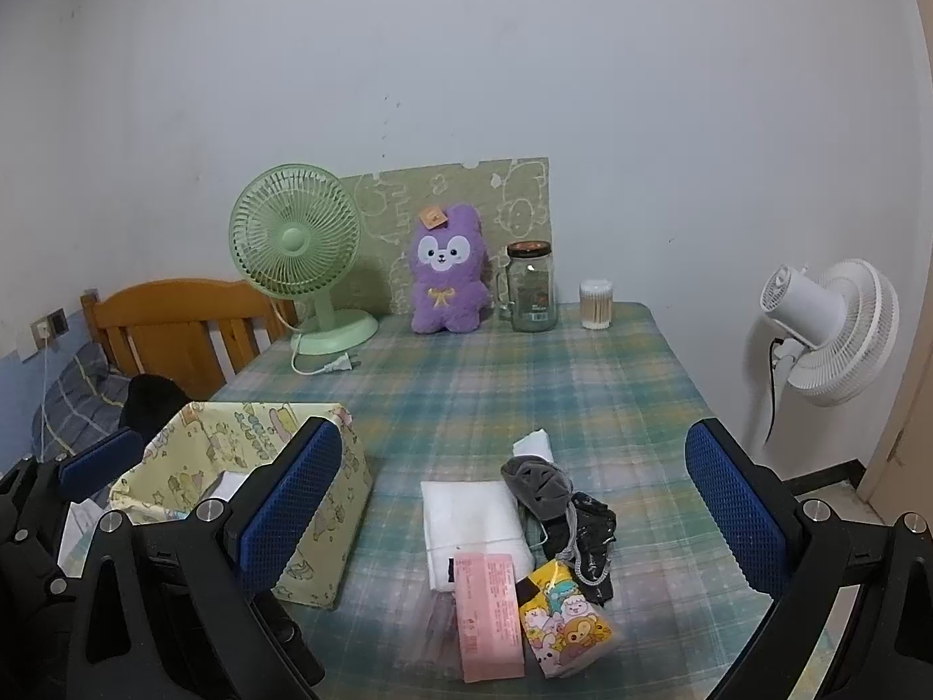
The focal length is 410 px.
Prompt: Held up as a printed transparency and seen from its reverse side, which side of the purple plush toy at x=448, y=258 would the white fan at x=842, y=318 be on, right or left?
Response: left

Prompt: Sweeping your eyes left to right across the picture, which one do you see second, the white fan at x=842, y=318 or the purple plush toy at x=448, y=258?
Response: the white fan

